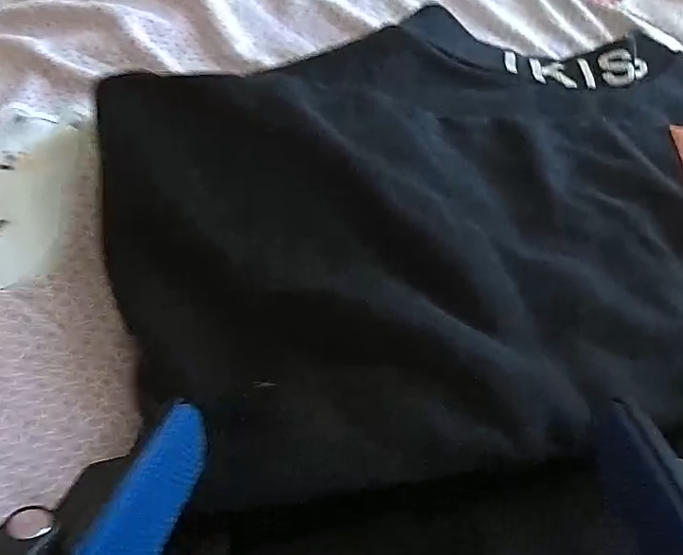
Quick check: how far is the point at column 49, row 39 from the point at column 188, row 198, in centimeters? 16.0 centimeters
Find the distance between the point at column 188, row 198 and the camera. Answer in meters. 0.169 meters
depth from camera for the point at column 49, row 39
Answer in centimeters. 24.8 centimeters
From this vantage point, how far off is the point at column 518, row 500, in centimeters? 14.2 centimeters
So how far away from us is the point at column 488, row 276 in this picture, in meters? 0.162 meters
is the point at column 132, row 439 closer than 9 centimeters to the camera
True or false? false
